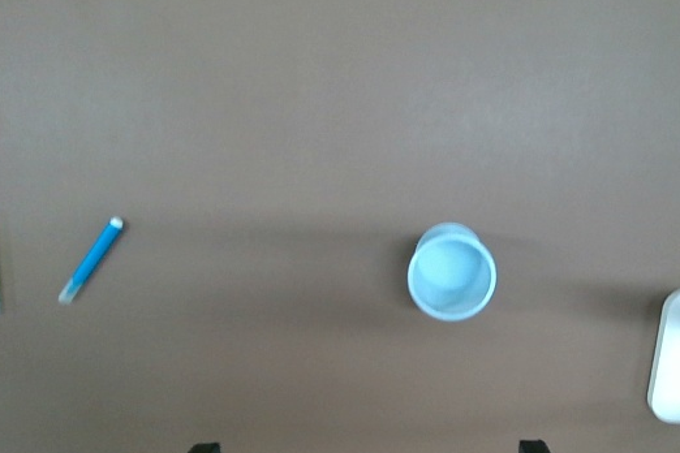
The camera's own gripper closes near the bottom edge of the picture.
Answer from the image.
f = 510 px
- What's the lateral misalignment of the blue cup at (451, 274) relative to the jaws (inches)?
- right by 2.8 inches
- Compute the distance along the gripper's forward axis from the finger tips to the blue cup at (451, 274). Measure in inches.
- 17.0 inches
